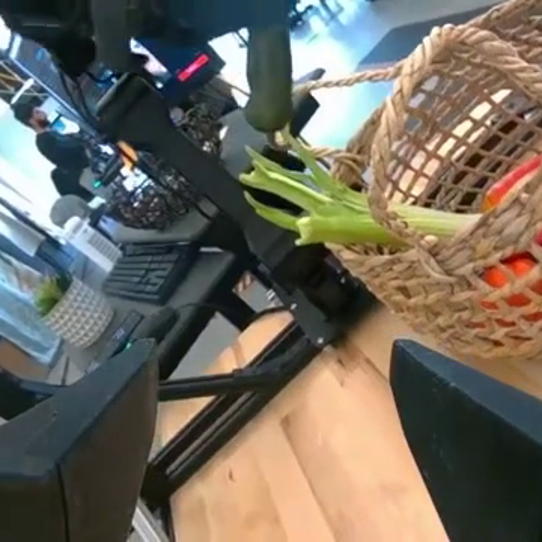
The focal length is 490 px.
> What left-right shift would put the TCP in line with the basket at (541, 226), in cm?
The lateral shift required before the jaws line up with the basket at (541, 226) is 17.2 cm to the right.
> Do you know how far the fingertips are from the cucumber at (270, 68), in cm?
The distance from the fingertips to the cucumber at (270, 68) is 27.6 cm.
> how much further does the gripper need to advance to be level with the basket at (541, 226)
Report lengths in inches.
Along the gripper's pointing direction, the basket at (541, 226) lies ahead of the fingertips by 7.3 in.
